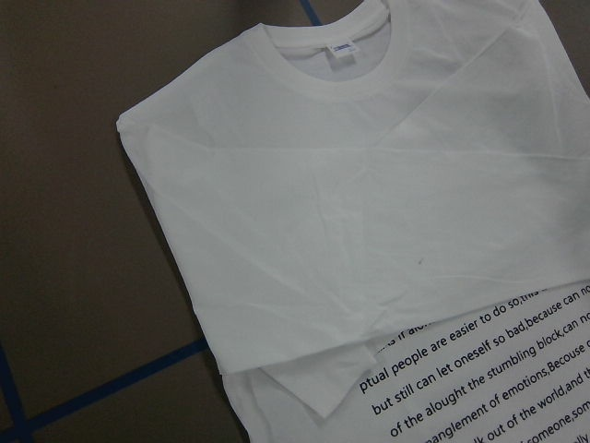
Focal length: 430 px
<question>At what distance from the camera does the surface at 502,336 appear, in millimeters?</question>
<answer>~372 millimeters</answer>
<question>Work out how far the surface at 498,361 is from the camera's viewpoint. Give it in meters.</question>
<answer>~0.366 meters</answer>
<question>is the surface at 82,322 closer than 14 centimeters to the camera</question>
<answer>no</answer>
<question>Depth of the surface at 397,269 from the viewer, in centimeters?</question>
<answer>~37.0 centimeters</answer>
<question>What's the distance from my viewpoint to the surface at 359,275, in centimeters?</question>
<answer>~36.3 centimeters</answer>
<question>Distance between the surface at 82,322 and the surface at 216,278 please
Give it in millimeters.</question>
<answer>~108 millimeters</answer>
